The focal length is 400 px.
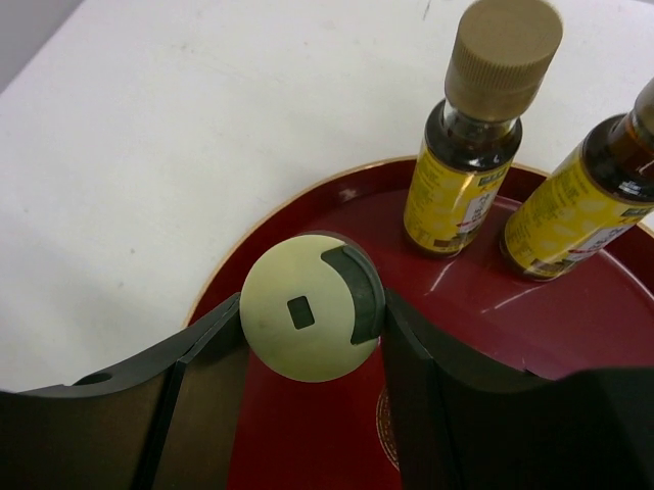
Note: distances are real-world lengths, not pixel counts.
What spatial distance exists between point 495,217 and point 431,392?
0.666 feet

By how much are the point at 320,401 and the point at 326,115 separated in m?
0.196

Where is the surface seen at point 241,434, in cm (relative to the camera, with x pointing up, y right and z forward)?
(-10.6, -5.0, 22.8)

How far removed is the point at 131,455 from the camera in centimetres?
6.0

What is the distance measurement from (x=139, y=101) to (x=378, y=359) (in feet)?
0.893

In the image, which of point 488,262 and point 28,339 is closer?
point 488,262

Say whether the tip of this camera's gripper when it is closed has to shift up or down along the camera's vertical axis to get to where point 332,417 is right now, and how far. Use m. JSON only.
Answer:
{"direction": "down", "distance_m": 0.076}

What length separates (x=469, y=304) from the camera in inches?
9.30

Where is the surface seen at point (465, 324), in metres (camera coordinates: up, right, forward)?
(-0.044, 0.079, 0.233)

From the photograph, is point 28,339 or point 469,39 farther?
point 28,339

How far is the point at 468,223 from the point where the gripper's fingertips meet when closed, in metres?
0.092

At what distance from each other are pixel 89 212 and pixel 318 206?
0.567ft

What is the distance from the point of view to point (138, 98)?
0.322 meters

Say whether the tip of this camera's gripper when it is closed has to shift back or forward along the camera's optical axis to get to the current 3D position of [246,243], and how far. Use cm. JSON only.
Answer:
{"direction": "forward", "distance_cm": 9.3}

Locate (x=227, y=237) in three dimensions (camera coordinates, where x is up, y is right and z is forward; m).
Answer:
(0.008, -0.069, 0.272)

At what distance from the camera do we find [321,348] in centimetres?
12.4

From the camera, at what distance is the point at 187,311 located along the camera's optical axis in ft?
0.850

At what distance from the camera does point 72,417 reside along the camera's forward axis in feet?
0.153

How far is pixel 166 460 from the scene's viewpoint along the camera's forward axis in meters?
0.071

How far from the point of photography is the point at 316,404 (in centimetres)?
22.9

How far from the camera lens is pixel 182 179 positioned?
0.957ft

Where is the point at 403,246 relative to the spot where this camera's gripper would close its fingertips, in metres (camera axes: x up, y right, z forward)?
(0.021, 0.051, 0.103)

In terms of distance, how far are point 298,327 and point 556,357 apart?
6.77 inches

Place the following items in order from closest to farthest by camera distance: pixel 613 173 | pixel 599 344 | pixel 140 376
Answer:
pixel 140 376
pixel 613 173
pixel 599 344

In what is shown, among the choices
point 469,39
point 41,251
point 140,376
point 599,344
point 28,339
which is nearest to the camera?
point 140,376

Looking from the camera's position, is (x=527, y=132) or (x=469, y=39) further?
(x=527, y=132)

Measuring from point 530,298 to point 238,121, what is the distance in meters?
0.234
